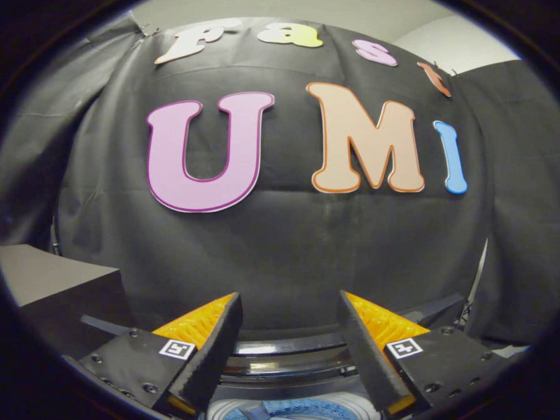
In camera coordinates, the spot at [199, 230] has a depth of 37.6 centimeters.
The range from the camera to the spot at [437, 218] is 42.6 centimeters.
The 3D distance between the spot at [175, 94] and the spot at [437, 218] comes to 76.5 centimeters.
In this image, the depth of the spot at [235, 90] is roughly 38.5 centimeters.
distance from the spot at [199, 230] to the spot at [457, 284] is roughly 76.0 centimeters
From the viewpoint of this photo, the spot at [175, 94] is 37.6 centimeters away.
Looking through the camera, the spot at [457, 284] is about 42.6 centimeters away.
